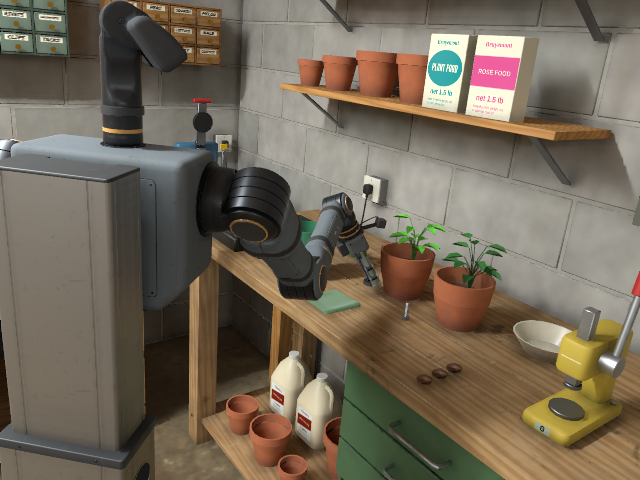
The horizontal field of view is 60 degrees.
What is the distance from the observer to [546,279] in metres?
1.527

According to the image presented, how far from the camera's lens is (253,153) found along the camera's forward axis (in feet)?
9.044

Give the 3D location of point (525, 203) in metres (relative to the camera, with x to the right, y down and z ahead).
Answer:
(0.572, -0.102, 1.551)

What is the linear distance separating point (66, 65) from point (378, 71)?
1.370 meters

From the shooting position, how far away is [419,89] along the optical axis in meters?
1.585

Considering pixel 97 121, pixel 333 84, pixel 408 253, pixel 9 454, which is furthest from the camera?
pixel 97 121

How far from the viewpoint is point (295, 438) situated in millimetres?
2126

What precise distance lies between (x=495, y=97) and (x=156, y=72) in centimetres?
171.1

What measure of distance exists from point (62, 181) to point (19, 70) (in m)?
1.839

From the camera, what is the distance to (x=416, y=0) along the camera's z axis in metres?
1.779

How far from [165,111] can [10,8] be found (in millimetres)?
749

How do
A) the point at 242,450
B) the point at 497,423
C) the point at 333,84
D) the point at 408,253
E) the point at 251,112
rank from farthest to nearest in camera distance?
the point at 251,112
the point at 242,450
the point at 333,84
the point at 408,253
the point at 497,423

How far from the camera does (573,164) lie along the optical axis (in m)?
1.425

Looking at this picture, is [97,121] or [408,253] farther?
[97,121]

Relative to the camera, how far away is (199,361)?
6.892 ft

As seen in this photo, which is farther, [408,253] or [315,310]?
[408,253]

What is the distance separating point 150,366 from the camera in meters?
2.725

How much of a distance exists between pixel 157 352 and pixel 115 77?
2239 millimetres

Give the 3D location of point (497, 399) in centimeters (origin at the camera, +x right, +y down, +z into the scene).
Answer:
(35.1, 31.5, 110.1)

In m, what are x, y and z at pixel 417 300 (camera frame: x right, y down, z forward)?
(0.267, 0.165, 1.524)

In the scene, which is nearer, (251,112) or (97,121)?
(97,121)

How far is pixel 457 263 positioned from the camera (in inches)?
52.69

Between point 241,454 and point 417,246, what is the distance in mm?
1073
